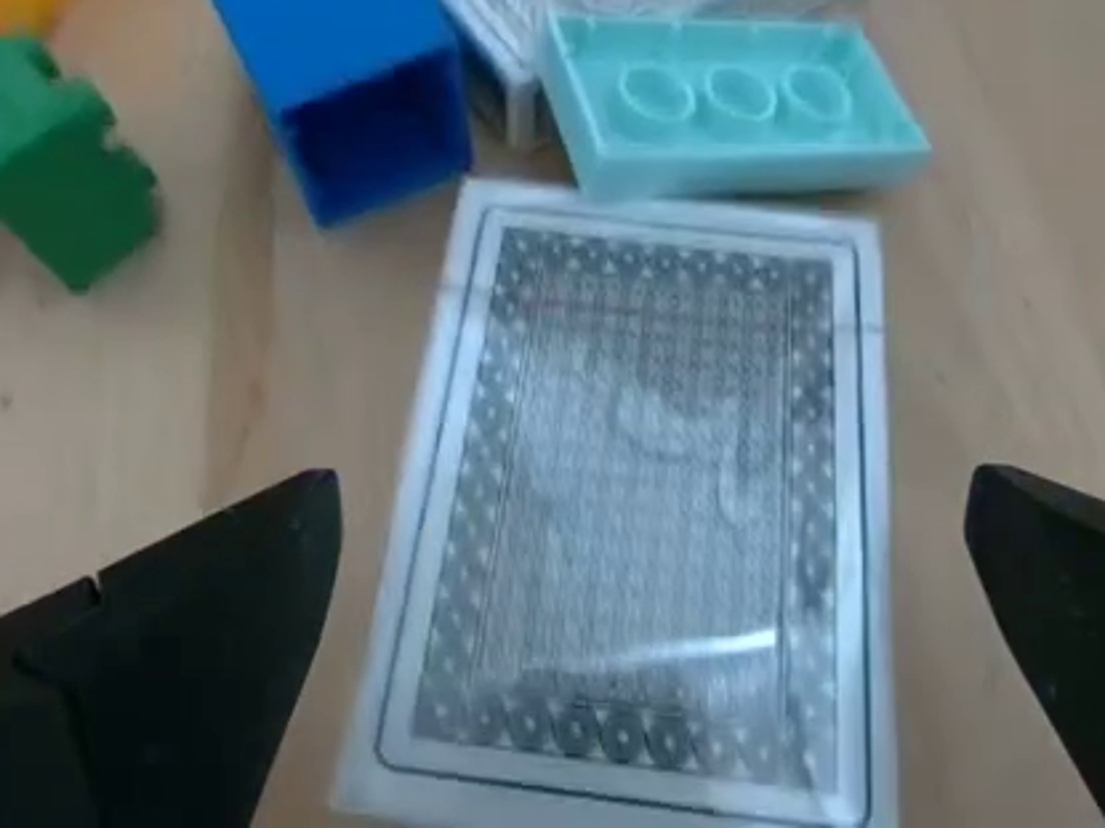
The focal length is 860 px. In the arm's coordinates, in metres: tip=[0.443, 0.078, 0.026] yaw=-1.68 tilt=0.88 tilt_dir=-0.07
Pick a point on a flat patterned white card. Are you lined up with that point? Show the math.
Flat patterned white card: pixel (629, 509)
Going straight down, the gripper lands at: (651, 516)
Error right in the picture ≈ -0.003 m
Error up in the picture ≈ 0.001 m
Picture right, in the arm's axes = (cos(yaw), sin(yaw)) = (cos(-1.68), sin(-1.68)) = (-0.109, -0.994)
Picture up, in the arm's axes = (-sin(yaw), cos(yaw)) = (0.994, -0.109)
Move = error right × picture right + error up × picture up = -0.003 × (-0.109, -0.994) + 0.001 × (0.994, -0.109) = (0.001, 0.003) m
Goal = tip + move = (0.443, 0.078) + (0.001, 0.003) = (0.444, 0.081) m
Distance to move = √(0.001² + 0.003²) = 0.003 m
Lined up (within 0.02 m)? 0.003 < 0.02, so yes
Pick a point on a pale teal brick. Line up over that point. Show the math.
Pale teal brick: pixel (738, 102)
Going straight down, the gripper lands at: (651, 516)
Error right in the picture ≈ 0.018 m
Error up in the picture ≈ 0.074 m
Picture right, in the arm's axes = (cos(yaw), sin(yaw)) = (cos(-1.68), sin(-1.68)) = (-0.109, -0.994)
Picture up, in the arm's axes = (-sin(yaw), cos(yaw)) = (0.994, -0.109)
Move = error right × picture right + error up × picture up = 0.018 × (-0.109, -0.994) + 0.074 × (0.994, -0.109) = (0.072, -0.026) m
Goal = tip + move = (0.443, 0.078) + (0.072, -0.026) = (0.515, 0.052) m
Distance to move = √(0.072² + (-0.026)²) = 0.077 m
Lined up to begin with (within 0.02 m)? 0.077 ≥ 0.02, so no
